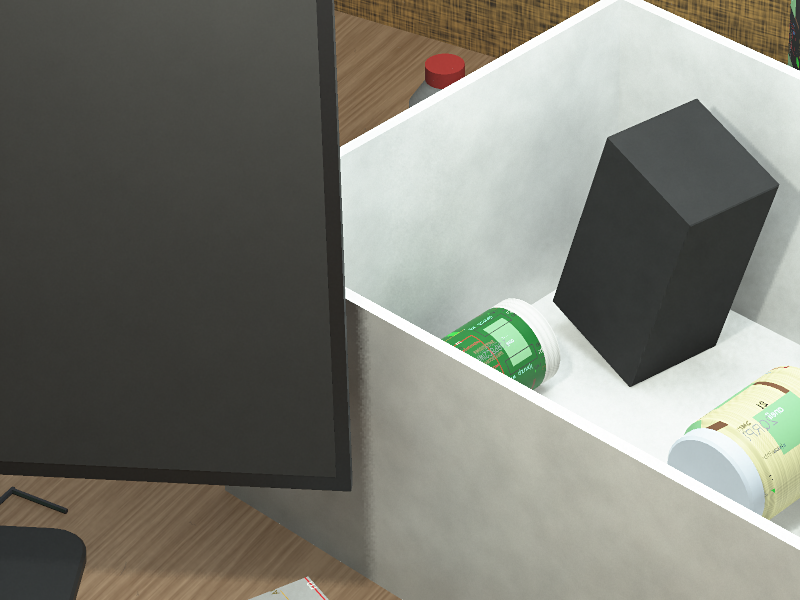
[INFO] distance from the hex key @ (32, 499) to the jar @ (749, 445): 0.49 meters
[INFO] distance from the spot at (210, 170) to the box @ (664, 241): 0.43 meters
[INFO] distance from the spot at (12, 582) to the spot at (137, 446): 0.17 meters
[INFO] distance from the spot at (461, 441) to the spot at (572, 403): 0.30 meters
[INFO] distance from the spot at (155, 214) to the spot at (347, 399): 0.17 meters
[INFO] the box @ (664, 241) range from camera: 2.31 meters
